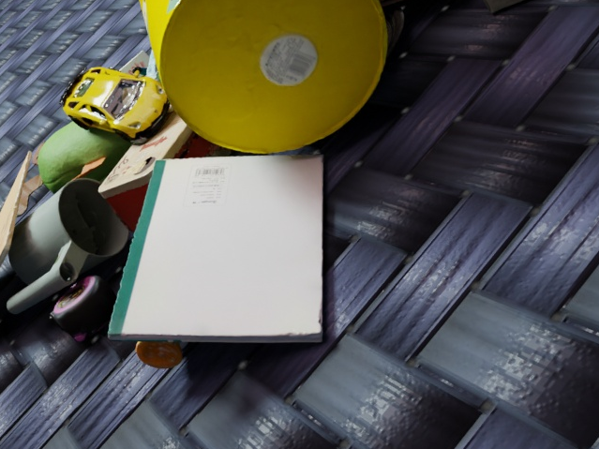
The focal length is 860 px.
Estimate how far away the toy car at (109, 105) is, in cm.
89.1
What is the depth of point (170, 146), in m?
0.81
